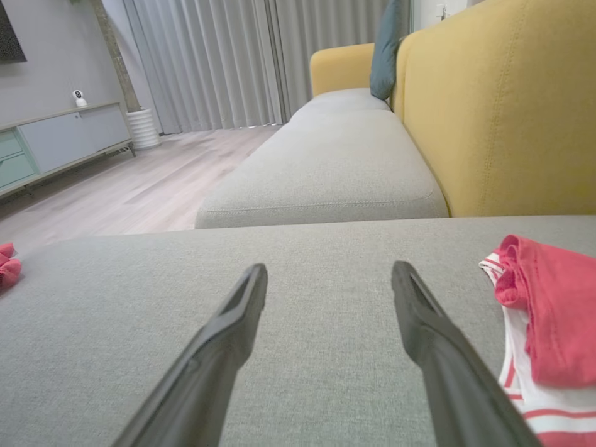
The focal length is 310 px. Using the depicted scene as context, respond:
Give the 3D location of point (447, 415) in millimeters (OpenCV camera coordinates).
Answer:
(31, 40, 58)

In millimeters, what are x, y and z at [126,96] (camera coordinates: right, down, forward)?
(-1709, -1266, 3318)

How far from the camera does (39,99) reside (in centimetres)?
261.5

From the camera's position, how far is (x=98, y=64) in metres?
3.179

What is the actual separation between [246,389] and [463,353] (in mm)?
200

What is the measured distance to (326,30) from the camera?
131.75 inches

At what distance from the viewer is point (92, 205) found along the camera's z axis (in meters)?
1.978

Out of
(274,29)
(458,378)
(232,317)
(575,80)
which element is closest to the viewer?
(458,378)

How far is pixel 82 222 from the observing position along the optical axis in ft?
5.705

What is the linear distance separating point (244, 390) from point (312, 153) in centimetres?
69.9

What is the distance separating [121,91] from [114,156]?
67.6 centimetres

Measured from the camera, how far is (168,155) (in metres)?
2.972

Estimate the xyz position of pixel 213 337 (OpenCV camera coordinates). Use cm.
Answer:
(-2.1, 2.8, 7.5)

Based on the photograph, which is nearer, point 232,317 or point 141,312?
point 232,317

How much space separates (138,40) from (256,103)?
57.27 inches

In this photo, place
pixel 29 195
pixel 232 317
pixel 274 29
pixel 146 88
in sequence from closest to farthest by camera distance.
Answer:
1. pixel 232 317
2. pixel 29 195
3. pixel 274 29
4. pixel 146 88

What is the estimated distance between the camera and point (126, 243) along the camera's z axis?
0.516 m

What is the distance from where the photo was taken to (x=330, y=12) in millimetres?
3268

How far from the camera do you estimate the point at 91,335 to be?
12.18 inches

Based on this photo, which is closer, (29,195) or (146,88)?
(29,195)

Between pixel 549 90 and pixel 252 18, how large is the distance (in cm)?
366.3

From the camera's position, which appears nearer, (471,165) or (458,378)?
(458,378)

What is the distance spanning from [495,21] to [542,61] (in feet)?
0.355
